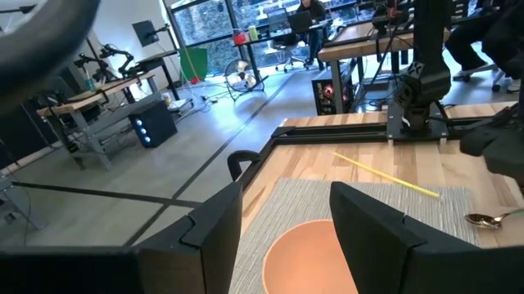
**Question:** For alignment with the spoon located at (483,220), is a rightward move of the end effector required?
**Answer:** yep

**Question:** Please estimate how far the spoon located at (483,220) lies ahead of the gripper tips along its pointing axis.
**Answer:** approximately 0.237m

